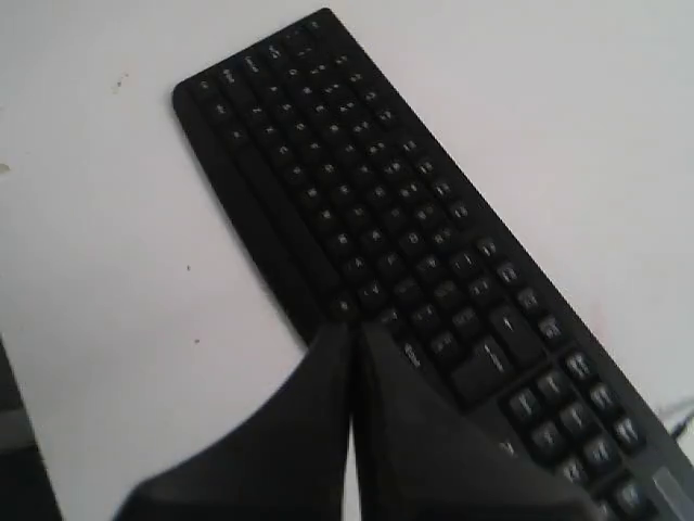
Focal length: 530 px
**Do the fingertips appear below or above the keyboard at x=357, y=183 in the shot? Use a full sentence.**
In the shot, the fingertips are below the keyboard at x=357, y=183.

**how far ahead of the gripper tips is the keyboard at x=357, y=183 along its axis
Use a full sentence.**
The axial distance from the jaws to the keyboard at x=357, y=183 is 9.4 inches.

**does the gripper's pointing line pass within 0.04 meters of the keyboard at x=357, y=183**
Yes.

